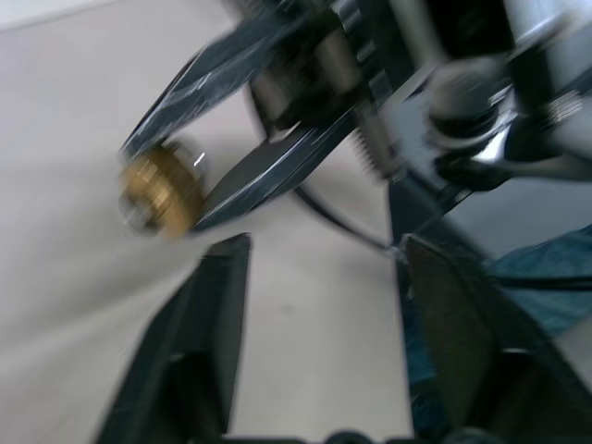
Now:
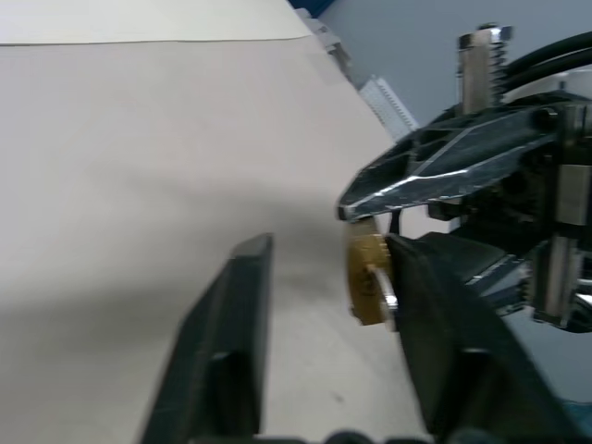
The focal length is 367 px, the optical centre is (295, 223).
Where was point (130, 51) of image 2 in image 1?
out of view
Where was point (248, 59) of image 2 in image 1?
[106, 23]
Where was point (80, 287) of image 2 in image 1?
out of view
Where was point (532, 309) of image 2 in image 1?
[380, 171]
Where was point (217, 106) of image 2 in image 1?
[82, 82]
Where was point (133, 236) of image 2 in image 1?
[19, 233]
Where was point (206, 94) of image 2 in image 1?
[65, 73]
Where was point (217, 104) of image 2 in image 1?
[81, 80]
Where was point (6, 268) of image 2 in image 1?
out of view
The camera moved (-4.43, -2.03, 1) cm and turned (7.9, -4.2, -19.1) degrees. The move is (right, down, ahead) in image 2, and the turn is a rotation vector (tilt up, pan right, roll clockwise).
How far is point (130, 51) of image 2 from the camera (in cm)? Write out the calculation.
Same point in image 1: out of view, so can't triangulate
Depth by eye ≈ 26.0 cm
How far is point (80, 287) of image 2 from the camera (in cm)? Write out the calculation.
Same point in image 1: out of view, so can't triangulate
Depth by eye ≈ 15.7 cm
